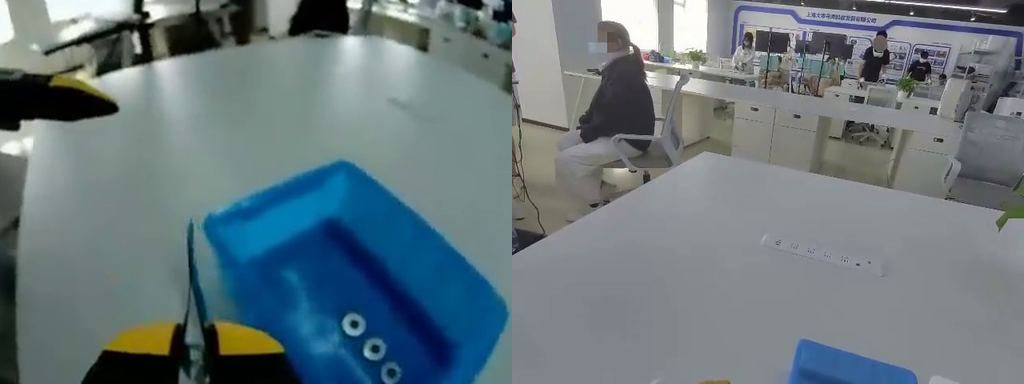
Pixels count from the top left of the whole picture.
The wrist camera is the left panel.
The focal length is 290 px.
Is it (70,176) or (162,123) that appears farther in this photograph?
(162,123)

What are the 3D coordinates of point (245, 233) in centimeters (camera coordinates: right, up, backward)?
(-0.7, -2.8, -19.3)

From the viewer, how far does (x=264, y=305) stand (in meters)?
0.14

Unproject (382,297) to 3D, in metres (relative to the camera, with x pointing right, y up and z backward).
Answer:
(0.092, -0.073, -0.186)

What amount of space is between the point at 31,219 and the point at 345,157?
0.34m

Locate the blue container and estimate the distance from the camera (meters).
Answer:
(361, 269), 0.205 meters

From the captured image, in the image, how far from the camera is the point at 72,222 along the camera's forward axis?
0.766 feet

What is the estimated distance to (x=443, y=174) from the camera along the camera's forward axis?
30.3 centimetres

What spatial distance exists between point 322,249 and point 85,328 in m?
0.18

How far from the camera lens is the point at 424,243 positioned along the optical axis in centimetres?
17.0

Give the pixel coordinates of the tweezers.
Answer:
(190, 275)

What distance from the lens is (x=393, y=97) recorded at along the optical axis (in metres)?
0.47

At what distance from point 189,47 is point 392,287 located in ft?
8.31

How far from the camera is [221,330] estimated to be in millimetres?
100

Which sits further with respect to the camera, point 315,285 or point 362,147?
point 362,147

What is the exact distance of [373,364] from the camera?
150 millimetres

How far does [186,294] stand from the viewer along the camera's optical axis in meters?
0.19

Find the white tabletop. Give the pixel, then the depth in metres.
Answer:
(118, 170), 0.296 metres

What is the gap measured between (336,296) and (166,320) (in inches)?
4.48

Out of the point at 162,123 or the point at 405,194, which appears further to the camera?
the point at 162,123
